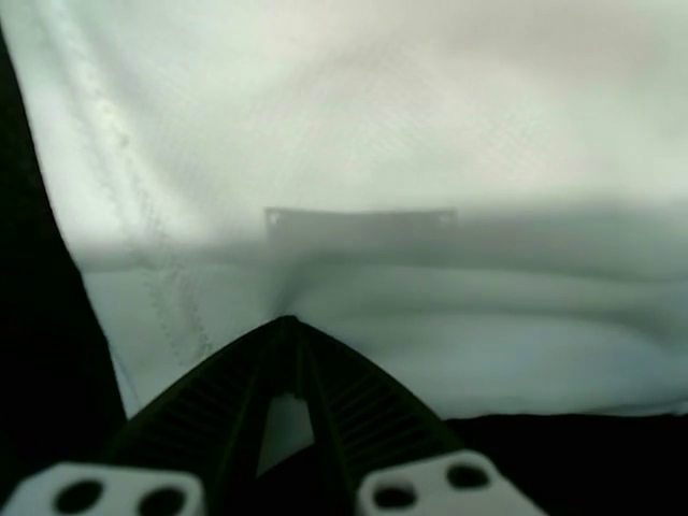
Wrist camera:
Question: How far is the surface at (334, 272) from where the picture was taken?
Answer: 5.6 in

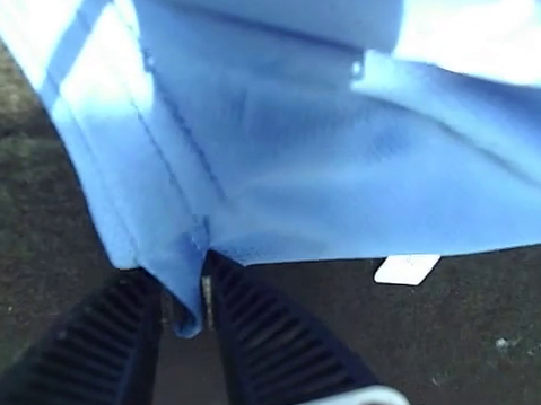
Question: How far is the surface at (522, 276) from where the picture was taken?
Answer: 7.2 in

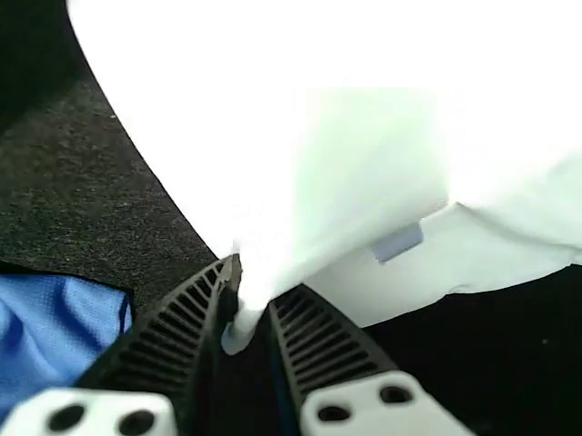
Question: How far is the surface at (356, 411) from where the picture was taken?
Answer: 2.9 in

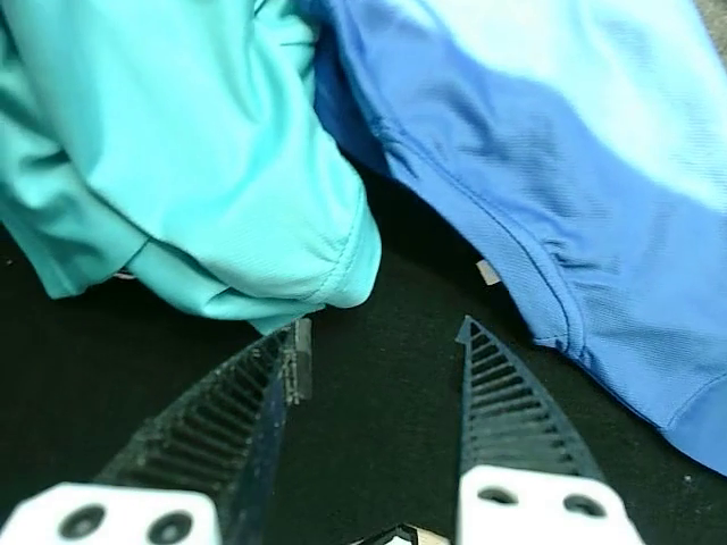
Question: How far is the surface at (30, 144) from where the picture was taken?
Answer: 6.9 in

